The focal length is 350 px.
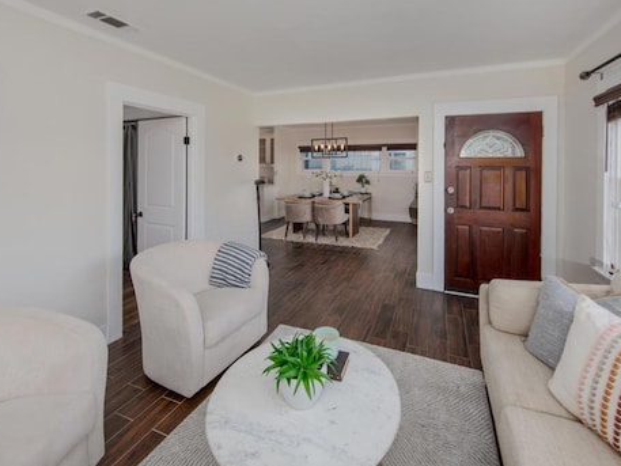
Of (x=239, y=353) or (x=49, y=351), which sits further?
(x=239, y=353)

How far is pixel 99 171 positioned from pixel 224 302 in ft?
5.03

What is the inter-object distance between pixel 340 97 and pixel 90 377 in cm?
390

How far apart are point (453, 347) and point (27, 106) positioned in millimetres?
3477

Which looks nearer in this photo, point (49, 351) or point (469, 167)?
point (49, 351)

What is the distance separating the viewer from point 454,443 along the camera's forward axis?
1.72 m

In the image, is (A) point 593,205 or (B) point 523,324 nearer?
(B) point 523,324

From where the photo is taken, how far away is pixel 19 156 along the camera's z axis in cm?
242

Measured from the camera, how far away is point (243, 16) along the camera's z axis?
258cm

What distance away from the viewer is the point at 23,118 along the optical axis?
2431mm

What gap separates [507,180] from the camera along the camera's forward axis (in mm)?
3656

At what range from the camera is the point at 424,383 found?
2225 mm

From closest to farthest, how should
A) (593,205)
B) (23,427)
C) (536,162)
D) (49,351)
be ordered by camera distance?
(23,427)
(49,351)
(593,205)
(536,162)

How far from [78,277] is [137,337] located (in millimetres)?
674

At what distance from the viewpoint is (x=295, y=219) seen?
6.95m

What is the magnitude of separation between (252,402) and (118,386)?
138 cm

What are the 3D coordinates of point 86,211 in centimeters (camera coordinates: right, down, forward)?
(-173, -17, 283)

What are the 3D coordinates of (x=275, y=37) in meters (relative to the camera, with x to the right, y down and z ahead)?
(-0.28, -1.62, 2.94)

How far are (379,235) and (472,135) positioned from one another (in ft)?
12.7

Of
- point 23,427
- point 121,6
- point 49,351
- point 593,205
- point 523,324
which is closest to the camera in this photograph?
point 23,427

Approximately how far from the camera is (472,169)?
377 cm

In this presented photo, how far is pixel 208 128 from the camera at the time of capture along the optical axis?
4.08 m

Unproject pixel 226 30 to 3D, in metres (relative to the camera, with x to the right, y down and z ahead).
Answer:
(-0.66, -1.61, 2.84)
